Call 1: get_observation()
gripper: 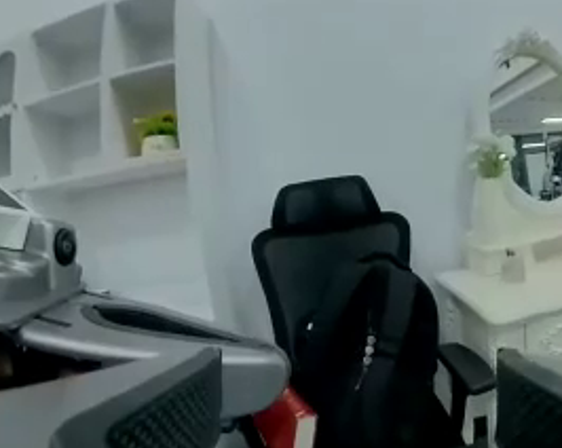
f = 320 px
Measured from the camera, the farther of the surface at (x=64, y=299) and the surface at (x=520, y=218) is the surface at (x=520, y=218).
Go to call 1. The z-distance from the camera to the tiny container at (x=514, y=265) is 28.2 inches.
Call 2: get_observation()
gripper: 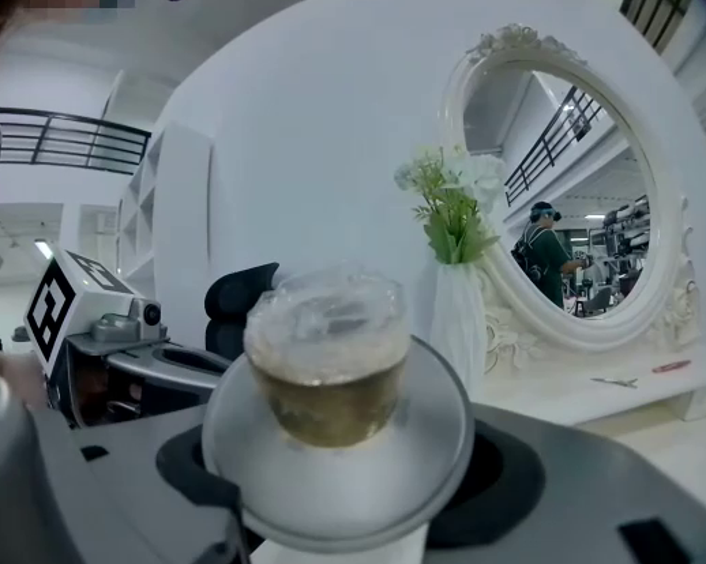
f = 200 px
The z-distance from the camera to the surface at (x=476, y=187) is 7.0 inches.
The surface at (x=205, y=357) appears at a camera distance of 5.5 inches.
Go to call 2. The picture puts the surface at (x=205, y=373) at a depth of 4.0 inches.
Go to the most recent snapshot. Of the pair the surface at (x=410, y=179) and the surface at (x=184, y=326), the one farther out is the surface at (x=184, y=326).
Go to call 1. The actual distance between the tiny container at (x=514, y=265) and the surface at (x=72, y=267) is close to 36.4 inches.
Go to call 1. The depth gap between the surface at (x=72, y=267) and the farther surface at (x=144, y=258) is 41.8 inches.
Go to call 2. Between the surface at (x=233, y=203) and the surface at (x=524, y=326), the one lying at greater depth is the surface at (x=233, y=203).
